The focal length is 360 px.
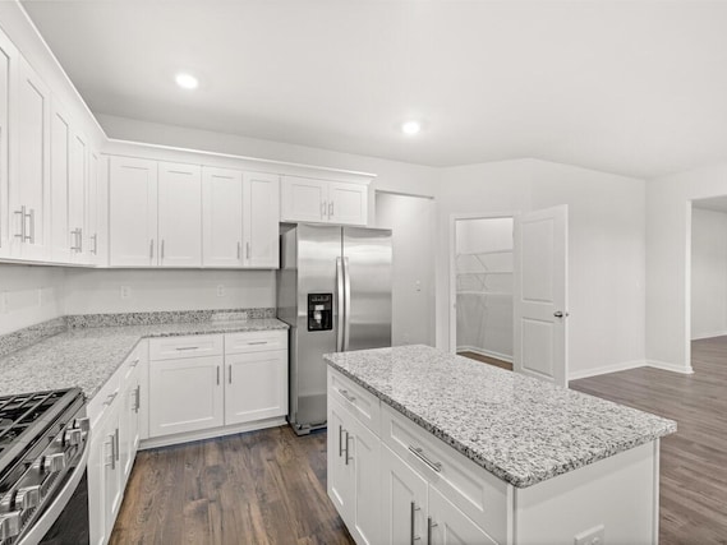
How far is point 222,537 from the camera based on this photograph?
187 cm

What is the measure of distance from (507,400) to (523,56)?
83.5 inches

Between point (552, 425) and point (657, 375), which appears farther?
point (657, 375)

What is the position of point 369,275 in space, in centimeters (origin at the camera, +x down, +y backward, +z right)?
(2, -342, 5)

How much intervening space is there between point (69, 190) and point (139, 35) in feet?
3.24

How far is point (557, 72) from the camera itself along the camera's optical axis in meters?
2.53

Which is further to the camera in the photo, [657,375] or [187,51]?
[657,375]

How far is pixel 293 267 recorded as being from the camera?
3.20 meters

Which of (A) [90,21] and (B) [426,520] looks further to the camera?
(A) [90,21]

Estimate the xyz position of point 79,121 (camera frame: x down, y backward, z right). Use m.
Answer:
(-0.95, -2.21, -1.79)

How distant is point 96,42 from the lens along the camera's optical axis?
2.08 meters

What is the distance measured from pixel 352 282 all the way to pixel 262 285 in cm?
99

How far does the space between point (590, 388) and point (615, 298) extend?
5.02 feet

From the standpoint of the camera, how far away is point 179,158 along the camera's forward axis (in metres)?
3.03

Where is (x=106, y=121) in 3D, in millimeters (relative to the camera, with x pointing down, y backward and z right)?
(-1302, -3047, -2224)

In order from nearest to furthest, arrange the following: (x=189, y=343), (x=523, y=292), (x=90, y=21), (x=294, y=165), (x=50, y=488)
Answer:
(x=50, y=488) < (x=90, y=21) < (x=189, y=343) < (x=294, y=165) < (x=523, y=292)

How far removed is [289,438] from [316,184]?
235 cm

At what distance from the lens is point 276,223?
11.2 feet

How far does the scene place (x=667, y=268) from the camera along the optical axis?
5256 millimetres

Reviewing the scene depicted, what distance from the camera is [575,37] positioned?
2.16 metres

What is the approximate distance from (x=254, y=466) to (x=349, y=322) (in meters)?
1.35

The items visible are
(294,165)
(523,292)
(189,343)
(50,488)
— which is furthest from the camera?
(523,292)

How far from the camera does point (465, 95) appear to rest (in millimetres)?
2835
